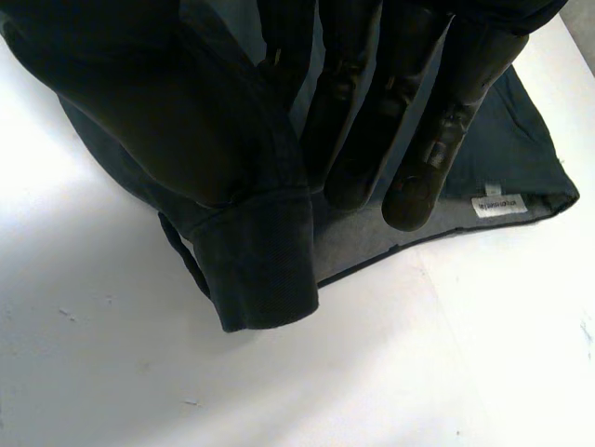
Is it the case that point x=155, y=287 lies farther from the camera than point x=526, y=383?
No.
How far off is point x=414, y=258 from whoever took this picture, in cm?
24.6
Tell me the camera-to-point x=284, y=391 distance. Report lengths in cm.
17.7
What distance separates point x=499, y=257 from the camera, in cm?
29.2
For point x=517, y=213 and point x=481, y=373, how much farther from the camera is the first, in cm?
7.4
